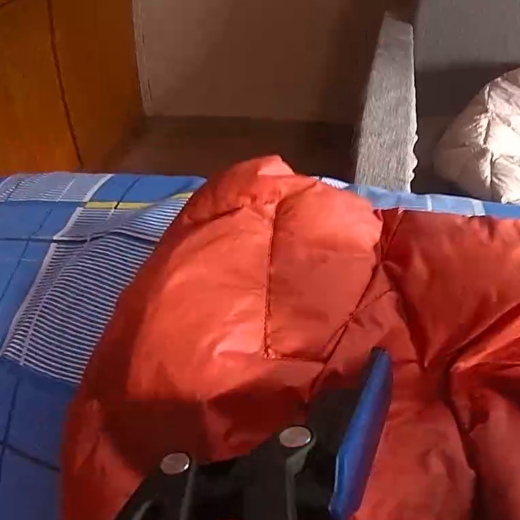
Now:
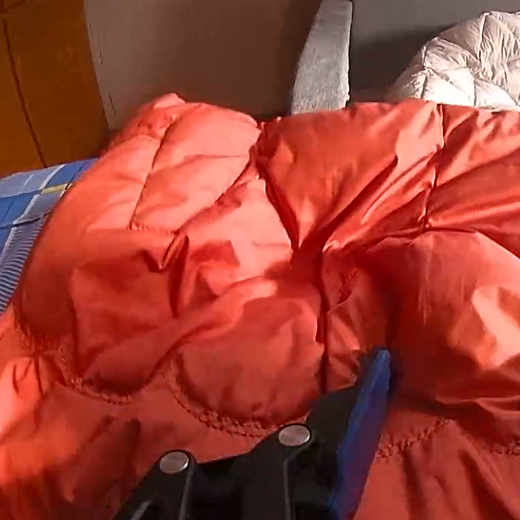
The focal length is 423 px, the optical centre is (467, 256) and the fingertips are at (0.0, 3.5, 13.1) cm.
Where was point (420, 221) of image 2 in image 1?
out of view
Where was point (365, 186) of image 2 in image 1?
[501, 315]
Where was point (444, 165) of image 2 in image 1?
out of view
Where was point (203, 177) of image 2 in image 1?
[333, 286]
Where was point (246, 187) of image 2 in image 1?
[378, 300]
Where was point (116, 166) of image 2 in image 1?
[229, 254]
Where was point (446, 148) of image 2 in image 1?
out of view
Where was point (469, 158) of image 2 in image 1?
out of view
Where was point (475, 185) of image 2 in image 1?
out of view
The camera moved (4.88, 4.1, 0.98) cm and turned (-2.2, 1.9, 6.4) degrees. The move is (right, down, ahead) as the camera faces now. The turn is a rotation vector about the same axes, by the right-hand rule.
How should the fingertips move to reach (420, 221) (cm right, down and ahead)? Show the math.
Match in image 1: out of view, so can't triangulate
Depth by eye ≈ 15.2 cm
Right of the camera = (x - centre x) * depth / focal length = (420 - 467) * 15.2 / 423 = -1.7 cm
Down from the camera = (y - centre y) * depth / focal length = (221 - 256) * 15.2 / 423 = -1.3 cm
Offset = (right, down, depth) - fingertips = (-1.7, -1.3, 15.2) - (0.0, 3.5, 13.1) = (-1.7, -4.8, 2.1) cm
Between the fingers? no
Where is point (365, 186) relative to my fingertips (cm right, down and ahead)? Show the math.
Match in image 1: (501, 315)
Lens distortion: small
With the camera's turn undone = (501, 315) rotated by (2.2, -1.9, -6.4) degrees = (492, 295)
Disparity in x = 492 - 365 = 127 px
Pixels from centre = 492 - 467 = 25 px
Depth = (focal length * move right - pixels from centre * move ahead) / disparity = (423 * 4.88 - 25 * 0.98) / 127 = (2064.24 - 24.5) / 127 = 2039.74 / 127 = 16.1 cm
Right of the camera ≈ -4.0 cm
Down from the camera ≈ -2.8 cm
Offset = (right, down, depth) - fingertips = (-4.0, -2.8, 16.1) - (0.0, 3.5, 13.1) = (-4.0, -6.3, 3.0) cm
Between the fingers? no
